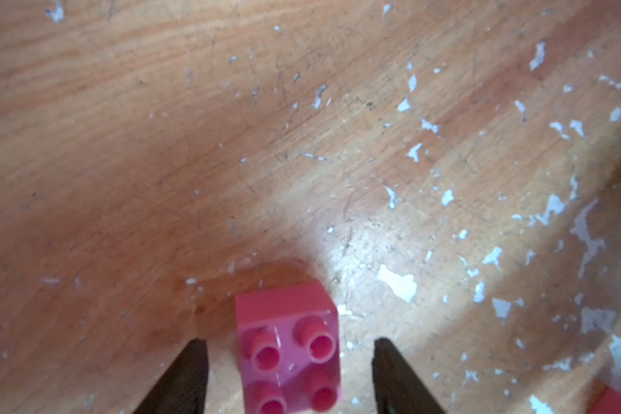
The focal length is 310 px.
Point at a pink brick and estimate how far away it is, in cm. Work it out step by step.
Pixel: (287, 319)
Edge pixels: (238, 360), (338, 347)
Apparent span = sqrt((338 - 238)**2 + (360 - 347)**2) = 101 px
Real span ~ 3.0 cm
Depth = focal length * real span / apparent span = 310 * 3.0 / 101 = 9.2 cm
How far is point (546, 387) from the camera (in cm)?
14.5
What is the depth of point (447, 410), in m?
0.134
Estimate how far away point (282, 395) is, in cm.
9.1
